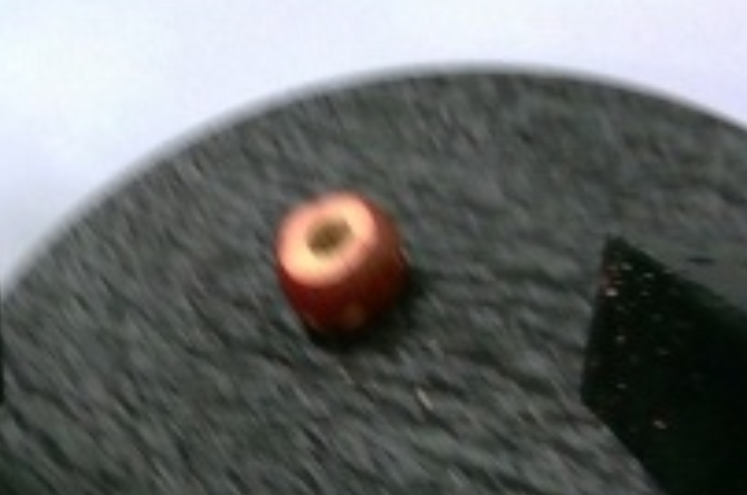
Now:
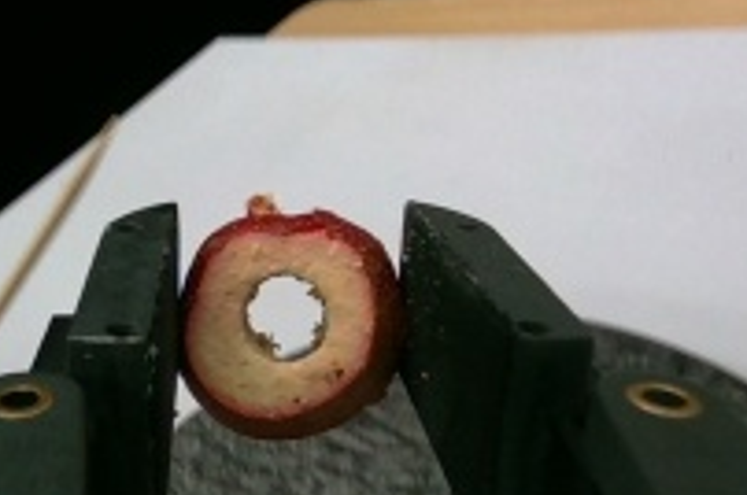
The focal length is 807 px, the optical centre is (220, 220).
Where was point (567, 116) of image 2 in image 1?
out of view
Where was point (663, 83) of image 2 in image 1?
out of view
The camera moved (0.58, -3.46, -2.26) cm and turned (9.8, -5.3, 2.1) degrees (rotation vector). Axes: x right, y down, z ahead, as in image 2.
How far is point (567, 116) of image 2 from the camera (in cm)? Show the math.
In image 1: out of view, so can't triangulate
Depth: about 34.4 cm
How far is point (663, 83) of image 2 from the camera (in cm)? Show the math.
In image 1: out of view, so can't triangulate
Depth: about 33.2 cm
